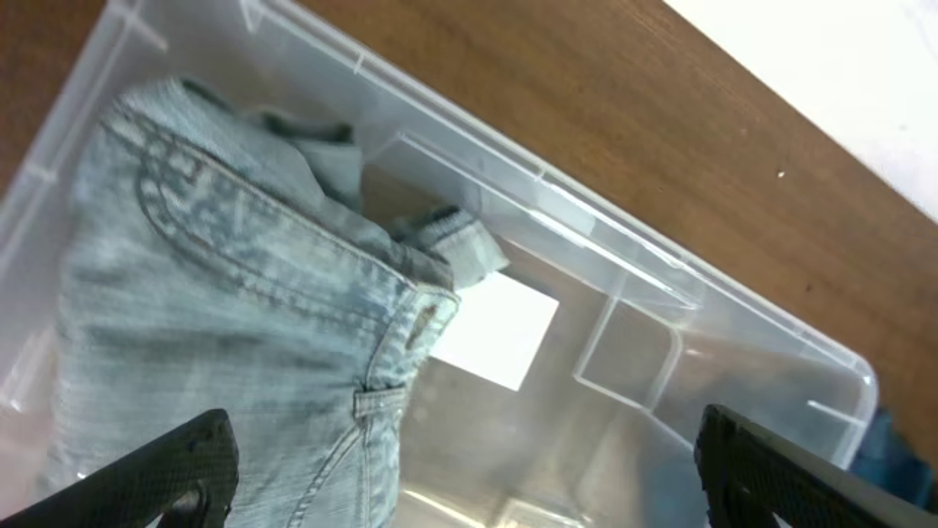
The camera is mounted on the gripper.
Q1. Fingertips to the label seen at x=491, y=330, what's the distance in cm?
A1. 24.4 centimeters

